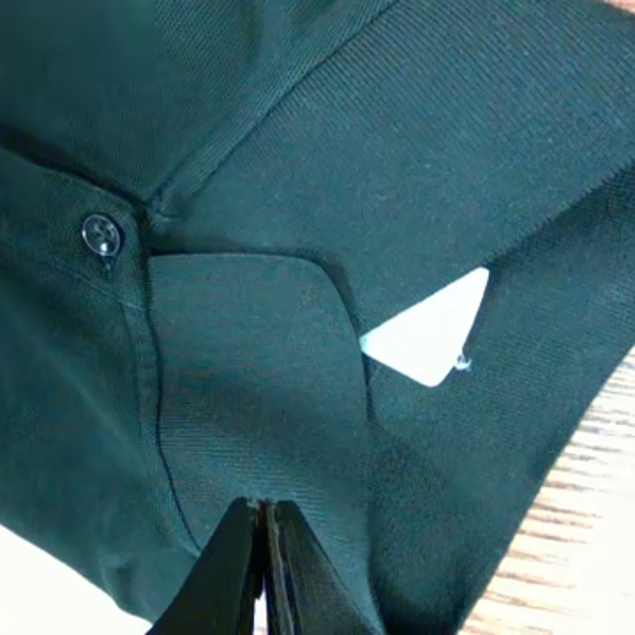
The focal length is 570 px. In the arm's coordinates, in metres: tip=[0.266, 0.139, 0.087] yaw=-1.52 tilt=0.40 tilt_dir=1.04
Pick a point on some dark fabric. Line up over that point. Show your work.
Dark fabric: at (328, 150)
Where the gripper would land: (359, 375)
Error right in the image ≈ -0.011 m
Error up in the image ≈ 0.066 m
Image right, in the arm's axes = (cos(yaw), sin(yaw)) = (cos(-1.52), sin(-1.52)) = (0.051, -0.999)
Image up, in the arm's axes = (-sin(yaw), cos(yaw)) = (0.999, 0.051)
Move = error right · image right + error up · image up = -0.011 · (0.051, -0.999) + 0.066 · (0.999, 0.051) = (0.065, 0.014) m
Goal = tip + move = (0.266, 0.139) + (0.065, 0.014) = (0.331, 0.153) m
Length of the move = √(0.065² + 0.014²) = 0.066 m
Already lined up (within 0.02 m)? 0.066 ≥ 0.02, so no
